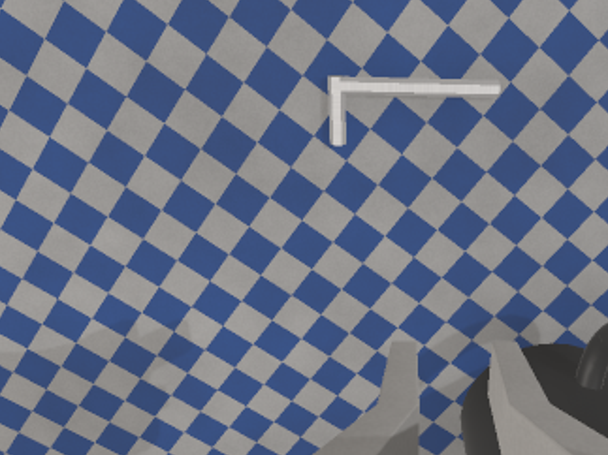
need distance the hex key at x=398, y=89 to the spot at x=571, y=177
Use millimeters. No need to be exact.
~69 millimetres
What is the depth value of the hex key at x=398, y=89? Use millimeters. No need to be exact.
~202 millimetres
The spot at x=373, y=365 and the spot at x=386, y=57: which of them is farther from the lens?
The spot at x=373, y=365
